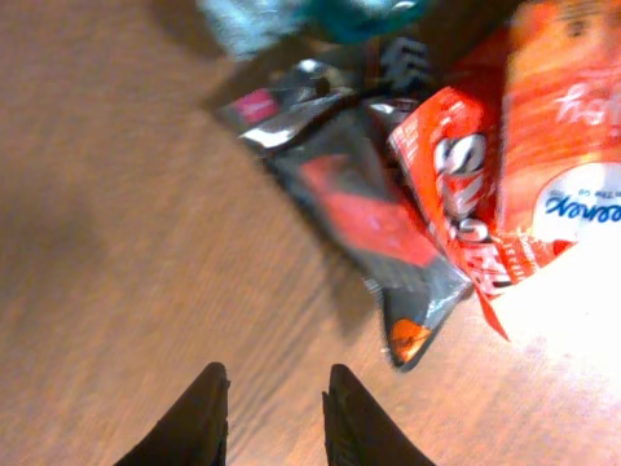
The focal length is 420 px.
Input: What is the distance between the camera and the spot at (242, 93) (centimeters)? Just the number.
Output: 18.7
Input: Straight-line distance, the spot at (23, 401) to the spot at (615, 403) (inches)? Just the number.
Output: 12.3
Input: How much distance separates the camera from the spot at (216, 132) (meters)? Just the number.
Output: 0.189
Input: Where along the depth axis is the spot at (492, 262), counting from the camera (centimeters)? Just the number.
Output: 17.1
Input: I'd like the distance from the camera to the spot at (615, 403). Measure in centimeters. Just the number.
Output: 23.9
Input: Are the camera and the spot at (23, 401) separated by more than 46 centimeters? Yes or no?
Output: no
